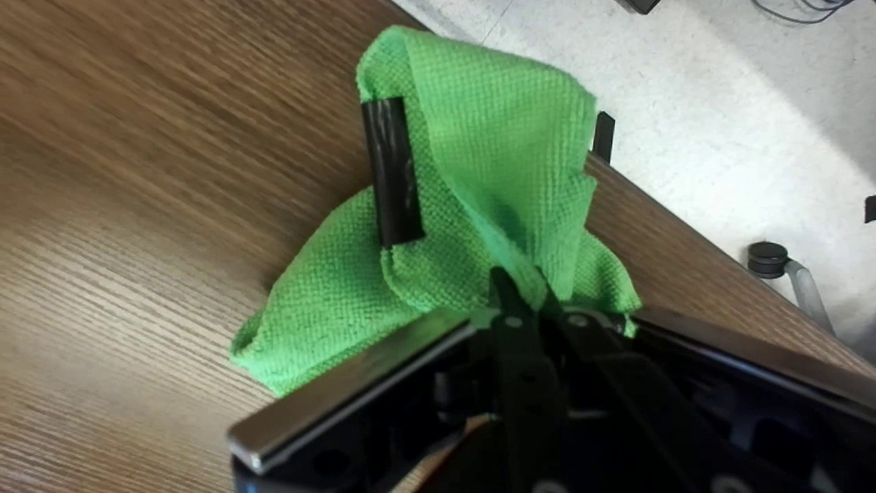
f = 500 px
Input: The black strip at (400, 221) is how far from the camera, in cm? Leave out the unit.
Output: 18.1
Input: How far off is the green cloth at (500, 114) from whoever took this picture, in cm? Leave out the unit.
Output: 16.7
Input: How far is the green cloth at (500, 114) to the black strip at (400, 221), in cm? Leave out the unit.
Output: 5.1
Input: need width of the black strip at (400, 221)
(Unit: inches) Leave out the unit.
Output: 0.6
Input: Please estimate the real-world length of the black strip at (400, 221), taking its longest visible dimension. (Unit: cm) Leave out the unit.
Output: 5.0
